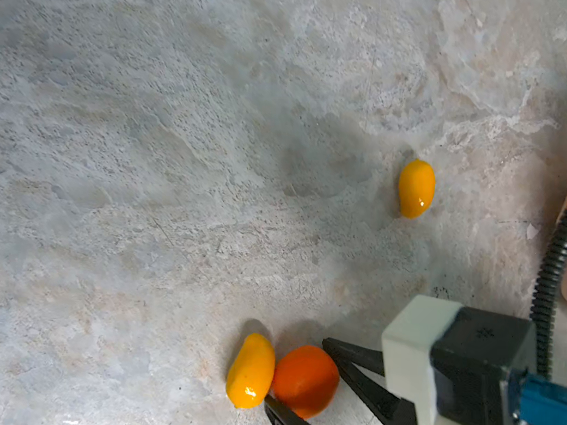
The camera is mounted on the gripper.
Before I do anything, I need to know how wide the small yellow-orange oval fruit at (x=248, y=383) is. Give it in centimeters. 2.4 cm
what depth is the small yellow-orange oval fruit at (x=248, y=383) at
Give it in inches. 8.2 in
